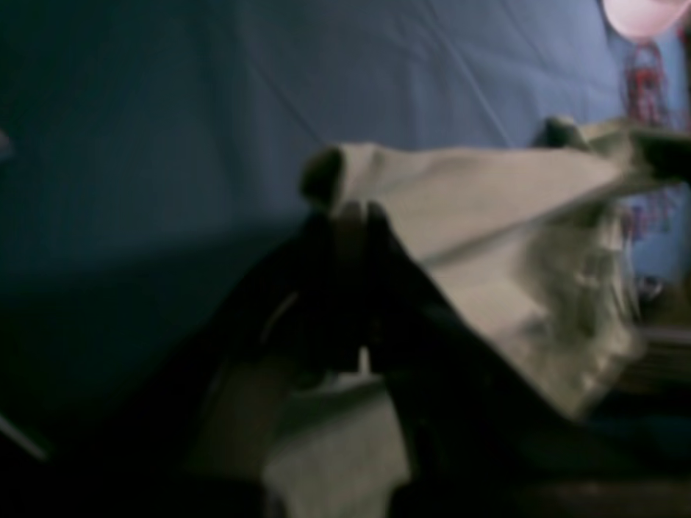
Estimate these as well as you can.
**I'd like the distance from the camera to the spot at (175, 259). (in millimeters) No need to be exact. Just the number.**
175

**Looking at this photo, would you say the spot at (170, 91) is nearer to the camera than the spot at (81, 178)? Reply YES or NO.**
NO

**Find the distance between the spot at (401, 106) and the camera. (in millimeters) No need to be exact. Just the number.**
283

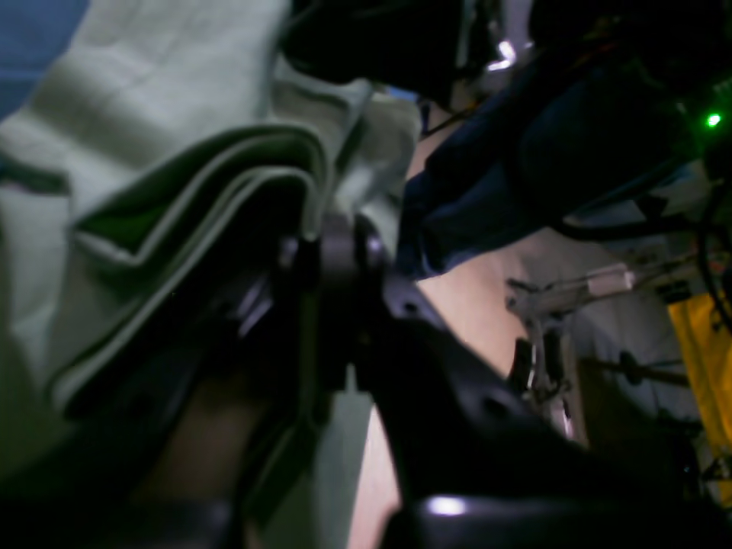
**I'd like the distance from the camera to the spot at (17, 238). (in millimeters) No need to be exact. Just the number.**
109

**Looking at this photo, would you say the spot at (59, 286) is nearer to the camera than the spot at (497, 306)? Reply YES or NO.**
YES

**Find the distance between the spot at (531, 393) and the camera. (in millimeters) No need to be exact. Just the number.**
1817

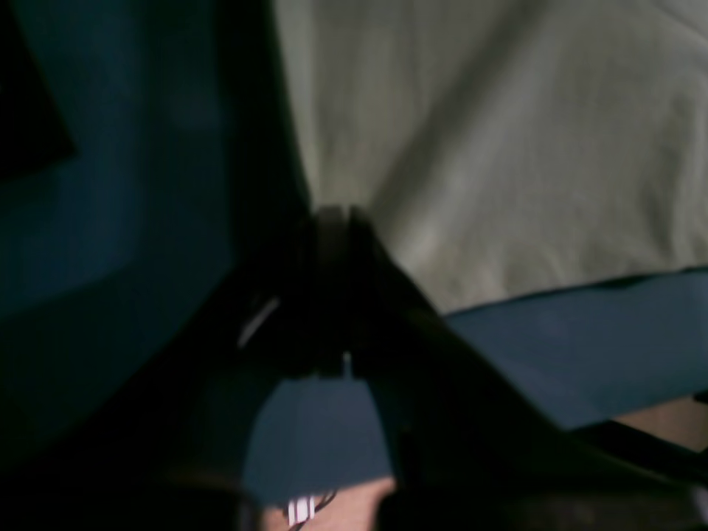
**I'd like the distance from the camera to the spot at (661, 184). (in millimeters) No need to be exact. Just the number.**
198

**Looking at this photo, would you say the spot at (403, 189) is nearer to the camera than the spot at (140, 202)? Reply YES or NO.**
NO

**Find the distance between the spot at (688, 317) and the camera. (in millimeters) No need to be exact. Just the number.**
216

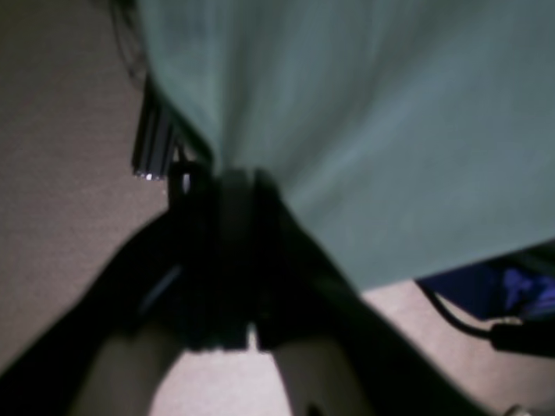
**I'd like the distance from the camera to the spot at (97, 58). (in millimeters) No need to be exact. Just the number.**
778

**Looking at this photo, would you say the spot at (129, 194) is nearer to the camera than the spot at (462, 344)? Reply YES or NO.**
YES

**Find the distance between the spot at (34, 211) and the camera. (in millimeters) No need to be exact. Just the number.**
793

